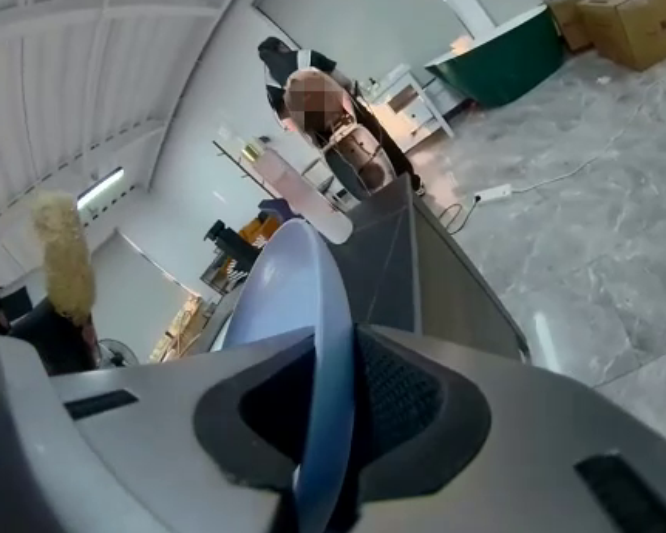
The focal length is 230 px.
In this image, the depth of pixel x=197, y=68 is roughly seven feet.
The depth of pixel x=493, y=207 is four feet.
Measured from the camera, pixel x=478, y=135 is five feet away.
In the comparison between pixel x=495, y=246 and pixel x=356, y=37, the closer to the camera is pixel x=495, y=246.
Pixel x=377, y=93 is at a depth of six feet.
